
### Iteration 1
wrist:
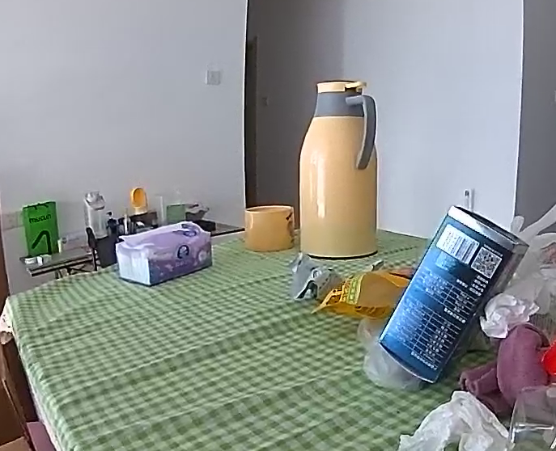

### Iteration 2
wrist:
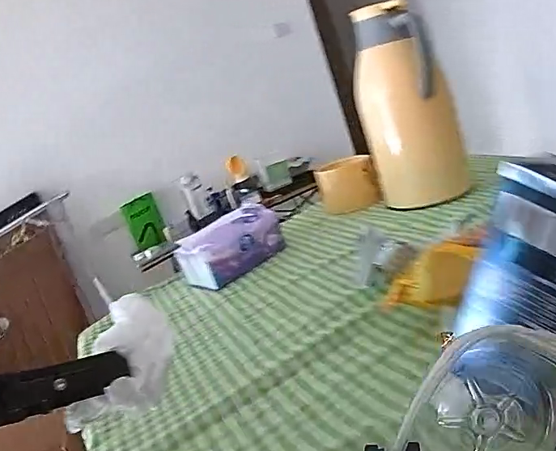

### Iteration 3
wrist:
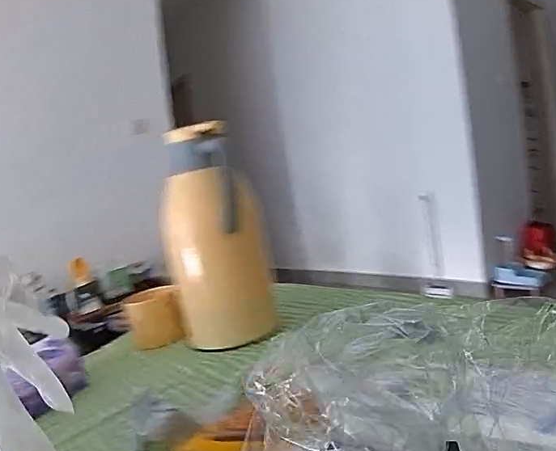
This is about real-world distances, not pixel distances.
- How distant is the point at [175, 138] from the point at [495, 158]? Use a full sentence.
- A string stretched from the point at [495, 158] to the point at [175, 138] would measure 2670mm.
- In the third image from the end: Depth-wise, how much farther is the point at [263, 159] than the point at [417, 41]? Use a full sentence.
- Along the viewing axis, the point at [263, 159] lies beyond the point at [417, 41] by 1568mm.
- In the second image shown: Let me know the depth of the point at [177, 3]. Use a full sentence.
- From where the picture was taken, the point at [177, 3] is about 2638mm away.
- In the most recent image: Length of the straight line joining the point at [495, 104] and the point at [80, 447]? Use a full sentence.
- A string stretched from the point at [495, 104] to the point at [80, 447] would measure 3087mm.
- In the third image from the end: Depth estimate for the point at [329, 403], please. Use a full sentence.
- Seen from the camera, the point at [329, 403] lies at a depth of 377mm.
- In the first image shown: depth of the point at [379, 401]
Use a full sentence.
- The point at [379, 401] has a depth from the camera of 373mm.
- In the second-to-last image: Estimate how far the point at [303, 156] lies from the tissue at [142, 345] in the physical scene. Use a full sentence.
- The tissue at [142, 345] and the point at [303, 156] sit about 2691mm from each other.
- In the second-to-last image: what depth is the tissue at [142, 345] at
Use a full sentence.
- Along the camera's viewing axis, the tissue at [142, 345] is 236mm out.
